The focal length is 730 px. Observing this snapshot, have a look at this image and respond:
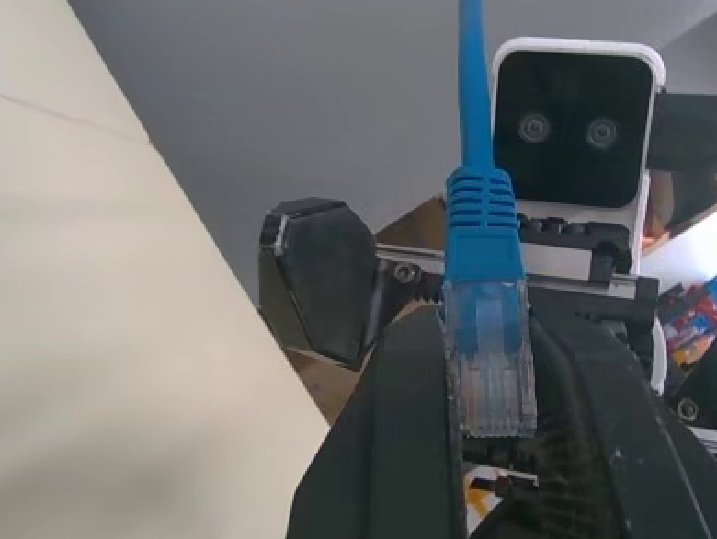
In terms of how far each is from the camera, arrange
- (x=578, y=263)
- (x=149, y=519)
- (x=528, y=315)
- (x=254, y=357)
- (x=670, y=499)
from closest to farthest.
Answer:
(x=670, y=499)
(x=528, y=315)
(x=578, y=263)
(x=149, y=519)
(x=254, y=357)

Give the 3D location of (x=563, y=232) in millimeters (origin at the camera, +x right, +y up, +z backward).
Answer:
(51, 9, -178)

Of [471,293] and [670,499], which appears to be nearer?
[670,499]

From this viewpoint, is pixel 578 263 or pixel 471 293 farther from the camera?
pixel 578 263

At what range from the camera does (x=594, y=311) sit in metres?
0.163

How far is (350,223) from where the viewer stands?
0.496ft

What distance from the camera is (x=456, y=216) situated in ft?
0.344

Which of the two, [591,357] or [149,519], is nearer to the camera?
[591,357]

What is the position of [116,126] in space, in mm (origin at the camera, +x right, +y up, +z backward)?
(-189, 113, -587)

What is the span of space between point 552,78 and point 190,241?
0.443 metres

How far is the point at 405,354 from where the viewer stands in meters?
0.084

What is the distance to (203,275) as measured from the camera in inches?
22.25

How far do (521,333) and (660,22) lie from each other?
2.512ft

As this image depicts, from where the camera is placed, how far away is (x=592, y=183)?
184 millimetres

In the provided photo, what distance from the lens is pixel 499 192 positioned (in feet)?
0.352

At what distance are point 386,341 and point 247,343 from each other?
1.602ft

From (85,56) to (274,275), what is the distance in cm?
55.6

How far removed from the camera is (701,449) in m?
0.065

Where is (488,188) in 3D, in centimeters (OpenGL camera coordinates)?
(1.9, 1.2, -10.7)

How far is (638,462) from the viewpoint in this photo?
63 mm

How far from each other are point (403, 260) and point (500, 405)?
0.300ft

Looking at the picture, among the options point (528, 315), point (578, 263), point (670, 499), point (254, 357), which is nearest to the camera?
point (670, 499)
